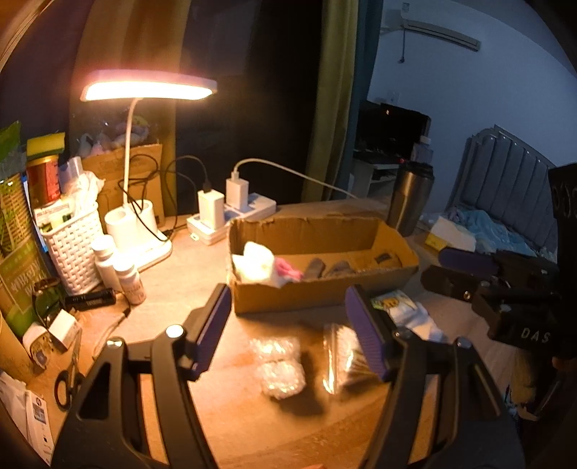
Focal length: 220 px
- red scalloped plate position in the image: Not in frame
- white sock in frame: Y
- the white cloth at (254, 265) camera distance: 0.23 meters
- camera range to the surface at (250, 233): 0.33 meters
- depth at the surface at (301, 296): 0.25 meters
- lit desk lamp (x, y): (144, 90)
